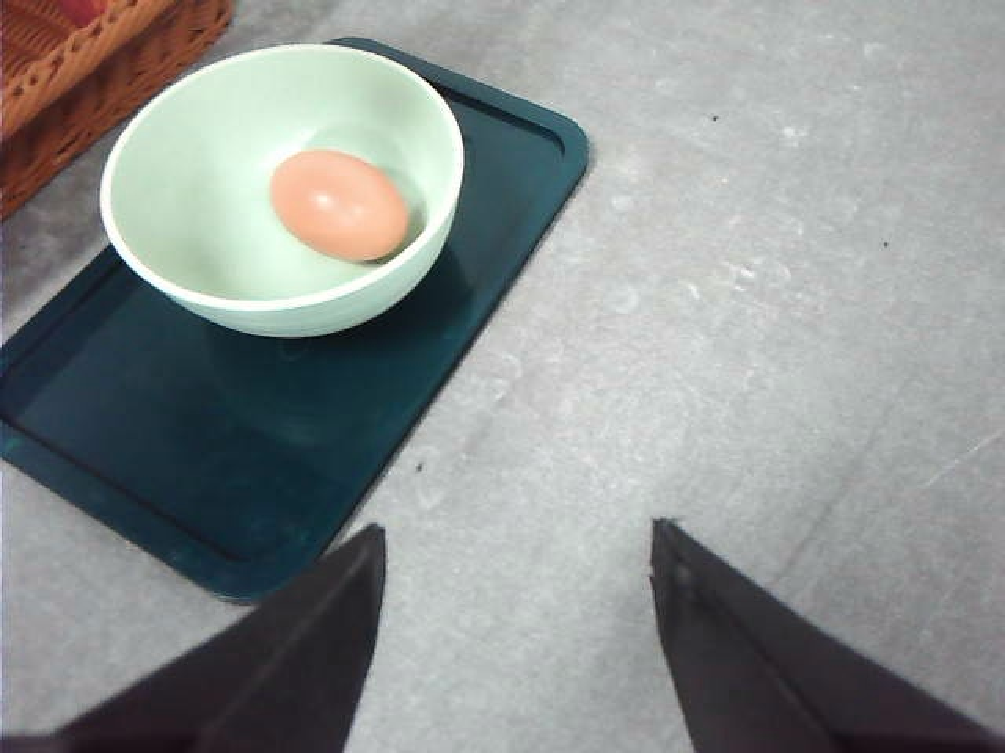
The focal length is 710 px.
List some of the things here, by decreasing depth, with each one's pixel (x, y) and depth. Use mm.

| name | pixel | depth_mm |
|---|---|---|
| light green bowl | [184, 200] | 296 |
| brown wicker basket | [65, 85] | 290 |
| brown egg | [336, 203] | 281 |
| dark green tray | [234, 460] | 274 |

